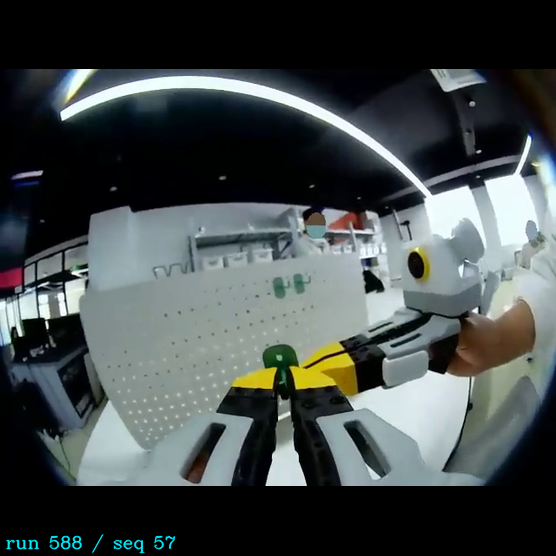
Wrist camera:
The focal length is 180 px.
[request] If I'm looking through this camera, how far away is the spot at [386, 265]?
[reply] 164.1 inches
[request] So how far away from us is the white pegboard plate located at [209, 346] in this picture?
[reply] 12.2 inches
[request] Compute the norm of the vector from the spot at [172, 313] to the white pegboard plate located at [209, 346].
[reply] 3.6 inches
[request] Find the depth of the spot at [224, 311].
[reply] 13.0 inches
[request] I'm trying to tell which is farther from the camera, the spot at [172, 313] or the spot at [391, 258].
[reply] The spot at [391, 258]
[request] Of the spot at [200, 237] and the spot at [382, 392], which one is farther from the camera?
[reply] The spot at [200, 237]
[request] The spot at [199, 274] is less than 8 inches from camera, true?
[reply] No
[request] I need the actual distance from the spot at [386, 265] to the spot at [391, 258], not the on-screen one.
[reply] 17.1 inches
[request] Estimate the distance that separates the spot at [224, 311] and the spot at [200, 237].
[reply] 81.6 inches
